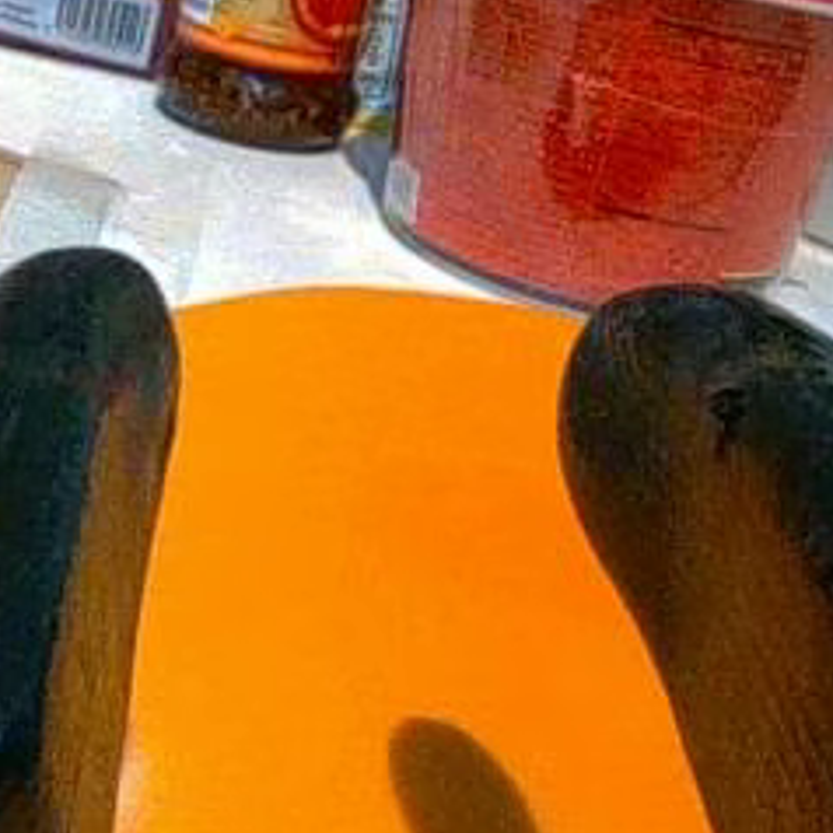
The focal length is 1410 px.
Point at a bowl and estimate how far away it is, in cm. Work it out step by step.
Position in the image: (621, 110)
Endpoints: (402, 77), (819, 169)
Apparent span = √((819 - 402)² + (169 - 77)²) = 427 px
Physical span ≈ 9.9 cm
Distance = focal length · physical span / apparent span = 1410 · 9.9 / 427 = 32.7 cm
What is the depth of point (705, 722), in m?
0.087
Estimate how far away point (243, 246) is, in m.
0.331
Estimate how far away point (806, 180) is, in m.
0.325
